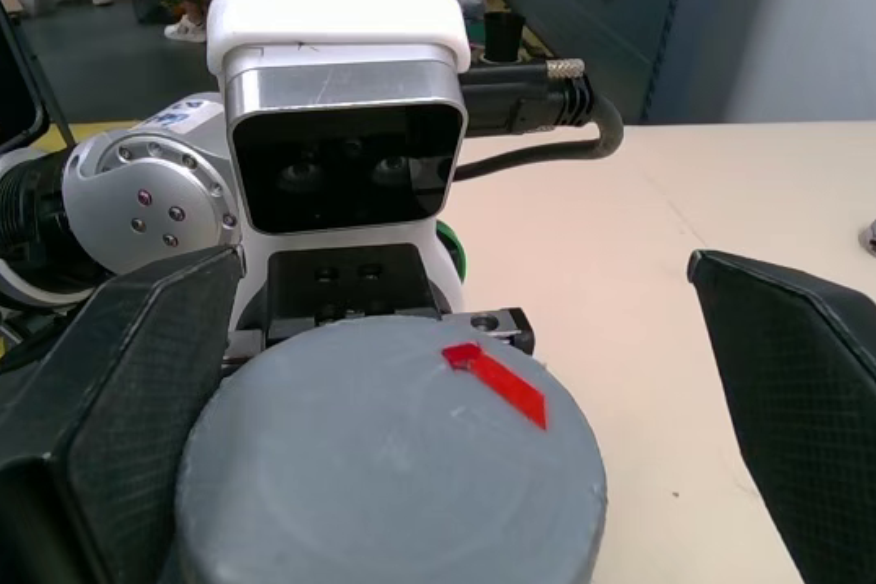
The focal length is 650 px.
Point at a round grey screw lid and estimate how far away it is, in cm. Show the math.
Location: (368, 495)
Opposite edges: (179, 477), (604, 477)
Apparent size = 604 − 179 = 425 px
Actual size ≈ 4.8 cm
Distance = focal length × actual size / apparent size = 650 × 4.8 / 425 = 7.3 cm
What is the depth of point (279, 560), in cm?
6.4
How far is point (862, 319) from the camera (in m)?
0.069
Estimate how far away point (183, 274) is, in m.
0.075
